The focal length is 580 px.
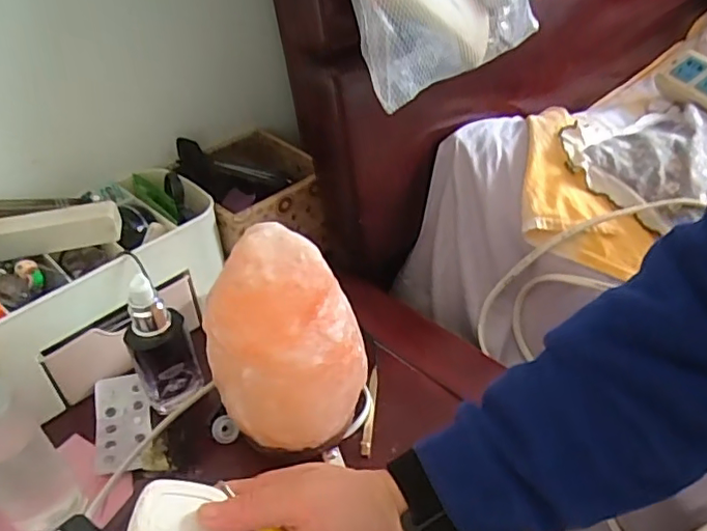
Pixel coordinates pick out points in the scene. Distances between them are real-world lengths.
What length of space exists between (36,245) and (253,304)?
218 mm

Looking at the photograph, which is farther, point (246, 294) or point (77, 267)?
point (77, 267)

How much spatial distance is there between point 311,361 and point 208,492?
9.3 centimetres

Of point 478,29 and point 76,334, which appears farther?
point 478,29

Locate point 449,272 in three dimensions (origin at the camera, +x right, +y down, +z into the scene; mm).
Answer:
(99, 7, 600)

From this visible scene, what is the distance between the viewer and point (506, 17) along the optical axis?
534 mm

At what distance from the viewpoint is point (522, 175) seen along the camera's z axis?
0.57 m

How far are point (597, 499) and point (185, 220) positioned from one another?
361 mm

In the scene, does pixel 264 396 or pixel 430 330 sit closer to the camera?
pixel 264 396

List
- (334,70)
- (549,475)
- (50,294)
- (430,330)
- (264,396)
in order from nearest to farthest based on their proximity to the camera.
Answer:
(549,475) → (264,396) → (50,294) → (334,70) → (430,330)

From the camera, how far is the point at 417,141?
0.59 m

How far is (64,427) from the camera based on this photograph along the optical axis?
46.2 centimetres

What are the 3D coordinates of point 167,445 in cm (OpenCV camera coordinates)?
(-14.2, 13.7, 44.5)

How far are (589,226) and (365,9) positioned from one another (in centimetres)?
28.2

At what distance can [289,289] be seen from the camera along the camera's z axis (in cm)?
34.0

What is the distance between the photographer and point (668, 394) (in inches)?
11.51

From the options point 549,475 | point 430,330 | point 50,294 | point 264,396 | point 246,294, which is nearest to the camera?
point 549,475

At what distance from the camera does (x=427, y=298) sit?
63.9 centimetres

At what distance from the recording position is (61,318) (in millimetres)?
436

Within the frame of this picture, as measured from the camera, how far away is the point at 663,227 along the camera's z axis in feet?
1.80

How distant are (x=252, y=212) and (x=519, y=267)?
260 mm

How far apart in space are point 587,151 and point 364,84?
23.9 cm

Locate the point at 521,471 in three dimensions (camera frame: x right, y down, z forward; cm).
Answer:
(8.9, 10.9, 30.8)
